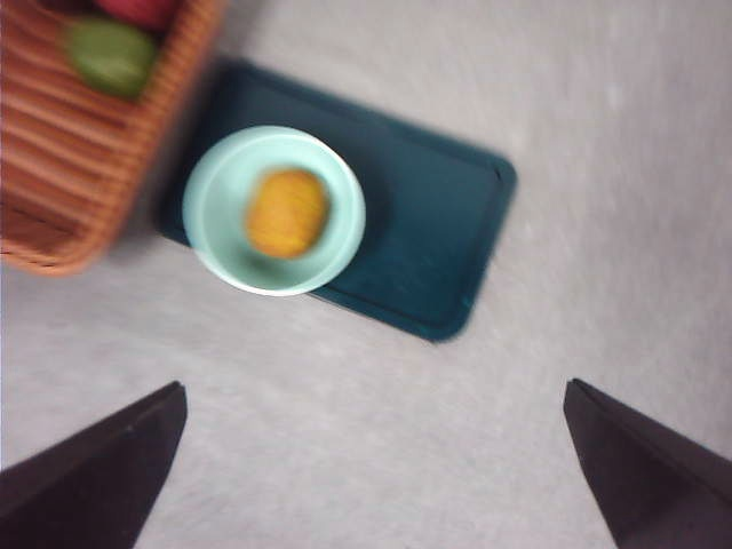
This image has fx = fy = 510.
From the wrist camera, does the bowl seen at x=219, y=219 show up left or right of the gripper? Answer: left
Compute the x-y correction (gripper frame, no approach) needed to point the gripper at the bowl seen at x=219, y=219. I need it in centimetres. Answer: 12 to the left / 3 down
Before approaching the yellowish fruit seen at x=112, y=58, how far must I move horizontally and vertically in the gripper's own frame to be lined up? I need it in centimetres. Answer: 19 to the left / 8 up
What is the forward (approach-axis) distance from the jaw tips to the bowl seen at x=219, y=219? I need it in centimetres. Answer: 27
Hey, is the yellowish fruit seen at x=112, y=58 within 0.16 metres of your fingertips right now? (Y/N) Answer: N.
